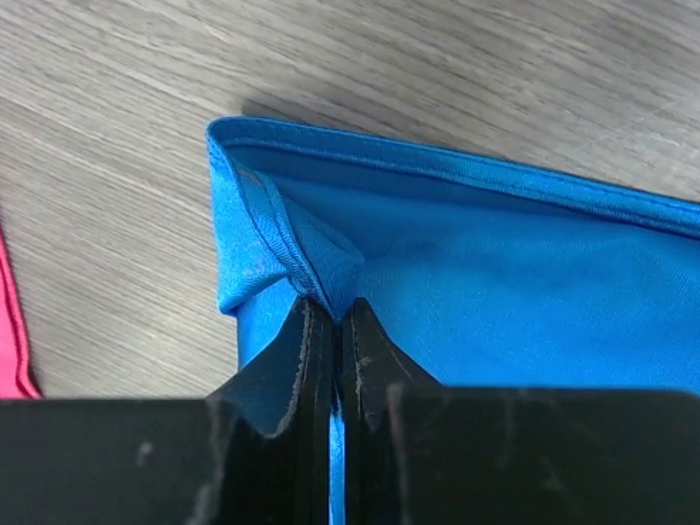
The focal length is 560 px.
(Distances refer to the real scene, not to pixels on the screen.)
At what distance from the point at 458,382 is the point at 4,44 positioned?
0.175m

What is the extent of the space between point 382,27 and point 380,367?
0.273 ft

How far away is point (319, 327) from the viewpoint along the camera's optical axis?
0.121 m

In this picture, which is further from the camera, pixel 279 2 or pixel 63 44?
pixel 63 44

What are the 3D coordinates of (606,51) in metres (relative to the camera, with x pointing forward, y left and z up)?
(0.123, -0.058, 0.047)

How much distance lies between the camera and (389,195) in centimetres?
15.5

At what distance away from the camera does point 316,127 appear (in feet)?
0.489

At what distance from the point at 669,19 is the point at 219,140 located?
11.3 cm

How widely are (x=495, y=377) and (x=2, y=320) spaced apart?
0.196m

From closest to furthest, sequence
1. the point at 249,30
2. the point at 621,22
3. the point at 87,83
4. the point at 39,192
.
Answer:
the point at 621,22, the point at 249,30, the point at 87,83, the point at 39,192

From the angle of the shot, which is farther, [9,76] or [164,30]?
[9,76]

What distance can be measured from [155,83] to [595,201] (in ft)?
0.407

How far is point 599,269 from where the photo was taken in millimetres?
150

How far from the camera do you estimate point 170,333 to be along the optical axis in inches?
8.41

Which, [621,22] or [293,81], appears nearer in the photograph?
[621,22]

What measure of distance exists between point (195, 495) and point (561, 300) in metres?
0.145

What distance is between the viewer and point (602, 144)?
134 mm

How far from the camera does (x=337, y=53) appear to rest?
139mm

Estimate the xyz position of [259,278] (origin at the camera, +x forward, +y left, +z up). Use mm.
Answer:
(167, 27, -5)

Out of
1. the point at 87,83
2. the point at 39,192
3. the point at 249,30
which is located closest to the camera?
the point at 249,30

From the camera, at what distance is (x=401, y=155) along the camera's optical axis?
5.78 inches

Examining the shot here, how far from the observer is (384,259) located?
0.166 meters

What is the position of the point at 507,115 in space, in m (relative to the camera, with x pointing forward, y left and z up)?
(0.137, -0.039, 0.036)
